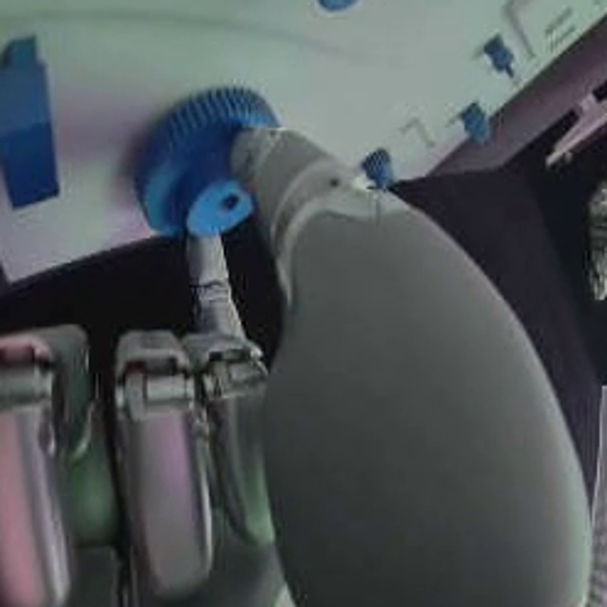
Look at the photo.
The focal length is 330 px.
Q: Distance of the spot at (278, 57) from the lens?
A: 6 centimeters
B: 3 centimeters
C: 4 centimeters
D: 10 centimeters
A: D
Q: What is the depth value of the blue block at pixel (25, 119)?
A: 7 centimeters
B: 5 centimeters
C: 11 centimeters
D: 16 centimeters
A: B
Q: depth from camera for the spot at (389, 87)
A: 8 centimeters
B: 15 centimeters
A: B
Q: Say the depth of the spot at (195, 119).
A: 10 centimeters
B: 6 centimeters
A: A
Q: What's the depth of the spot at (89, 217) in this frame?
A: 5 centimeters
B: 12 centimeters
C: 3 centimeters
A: B
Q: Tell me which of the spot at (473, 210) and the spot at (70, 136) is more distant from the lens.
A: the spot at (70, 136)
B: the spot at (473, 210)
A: B
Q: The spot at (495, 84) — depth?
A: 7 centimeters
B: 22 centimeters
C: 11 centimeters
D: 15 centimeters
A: B
